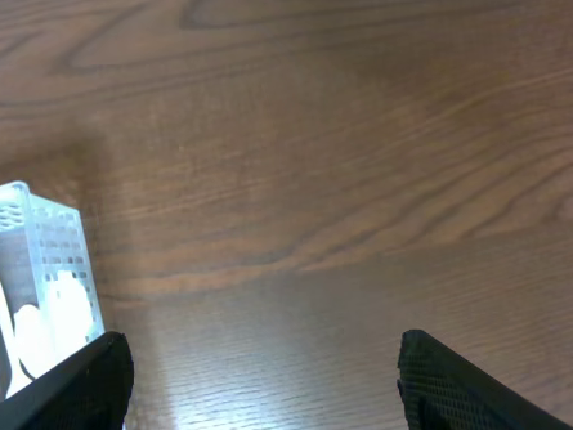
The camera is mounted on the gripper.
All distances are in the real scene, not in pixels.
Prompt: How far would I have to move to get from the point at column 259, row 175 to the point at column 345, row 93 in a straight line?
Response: 0.108 meters

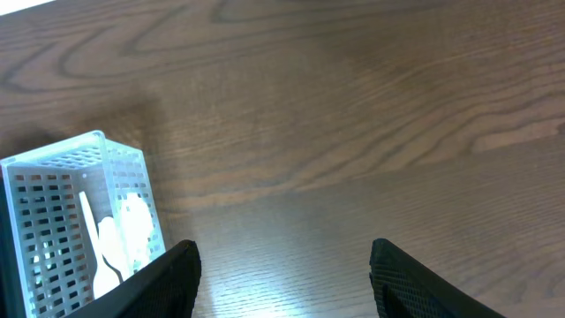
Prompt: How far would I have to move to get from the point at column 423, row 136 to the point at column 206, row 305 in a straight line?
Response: 0.349 meters

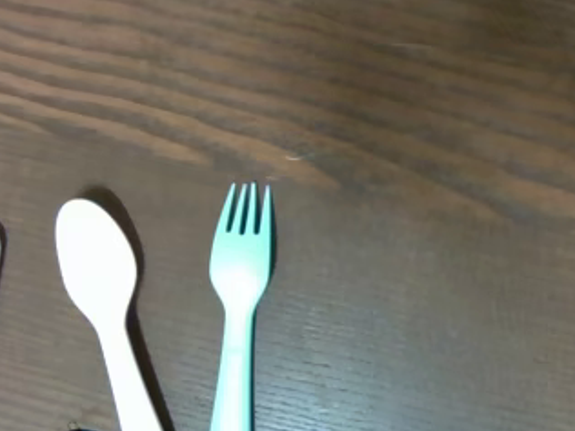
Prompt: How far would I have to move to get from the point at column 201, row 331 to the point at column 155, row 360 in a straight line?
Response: 0.025 meters

